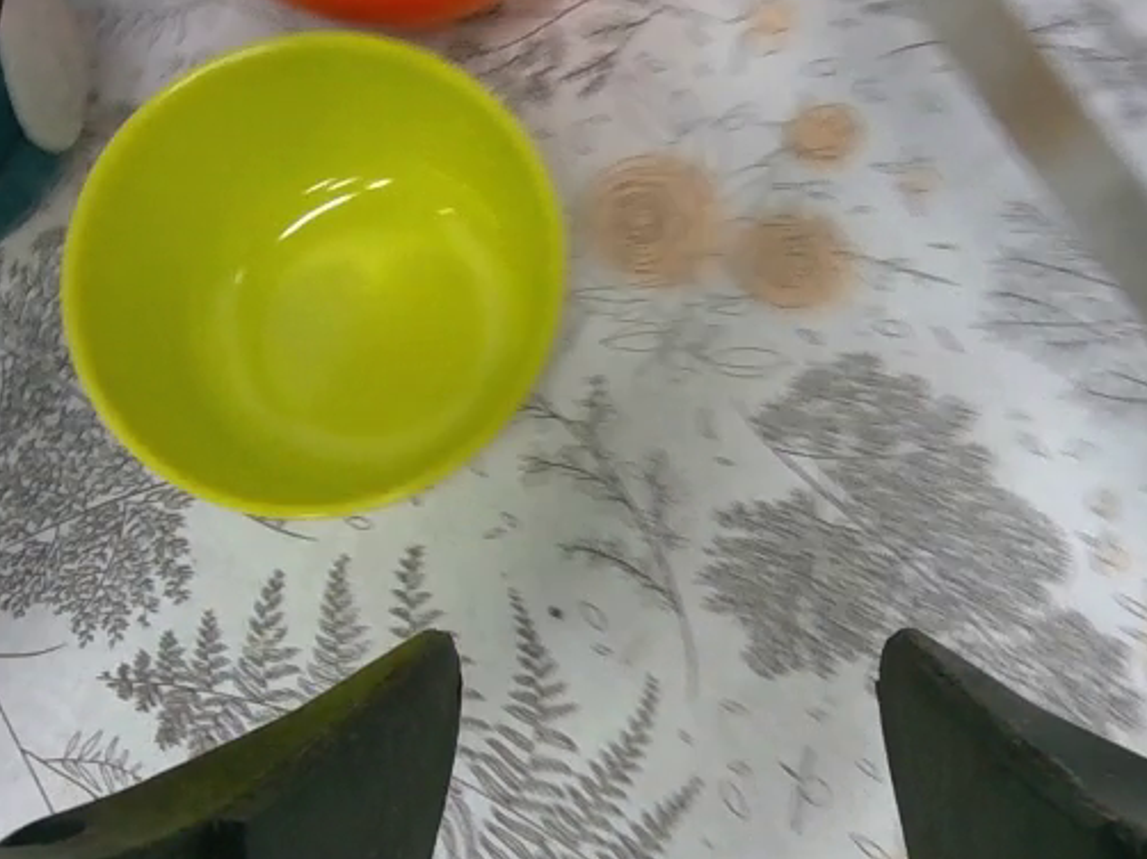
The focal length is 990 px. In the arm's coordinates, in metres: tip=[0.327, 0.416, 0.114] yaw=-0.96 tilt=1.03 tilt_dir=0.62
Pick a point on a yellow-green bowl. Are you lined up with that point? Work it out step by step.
Yellow-green bowl: pixel (316, 245)
Spot straight below the gripper: (680, 667)
Offset right in the picture ≈ -0.096 m
Offset up in the picture ≈ 0.112 m
Picture right, in the arm's axes = (cos(yaw), sin(yaw)) = (cos(-0.96), sin(-0.96)) = (0.574, -0.819)
Picture up, in the arm's axes = (-sin(yaw), cos(yaw)) = (0.819, 0.574)
Move = offset right × picture right + offset up × picture up = -0.096 × (0.574, -0.819) + 0.112 × (0.819, 0.574) = (0.037, 0.143) m
New position = tip + move = (0.327, 0.416) + (0.037, 0.143) = (0.364, 0.559) m
Length of the move = √(0.037² + 0.143²) = 0.148 m
Lined up (within 0.02 m)? 0.148 ≥ 0.02, so no
